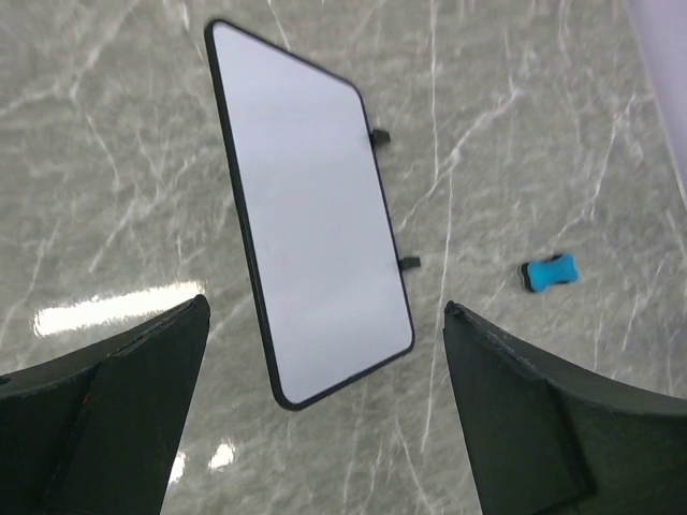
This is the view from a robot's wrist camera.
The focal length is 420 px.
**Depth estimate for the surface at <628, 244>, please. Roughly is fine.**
58 cm

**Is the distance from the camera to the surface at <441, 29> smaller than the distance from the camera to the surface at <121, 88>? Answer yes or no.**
no

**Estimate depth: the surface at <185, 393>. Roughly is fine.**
13 cm

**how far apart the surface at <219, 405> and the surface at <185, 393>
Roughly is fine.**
31 cm

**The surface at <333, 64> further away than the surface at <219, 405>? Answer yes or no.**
yes

